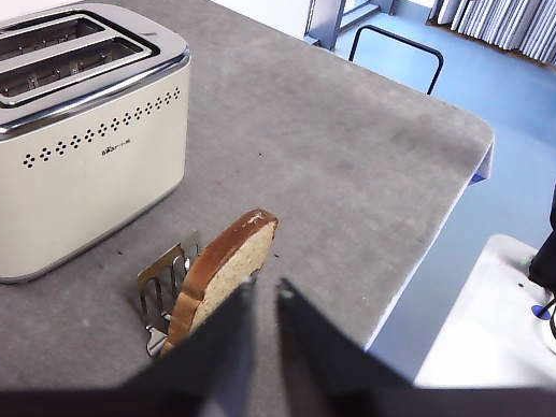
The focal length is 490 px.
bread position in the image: (228, 265)
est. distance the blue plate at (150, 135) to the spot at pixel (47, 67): not found
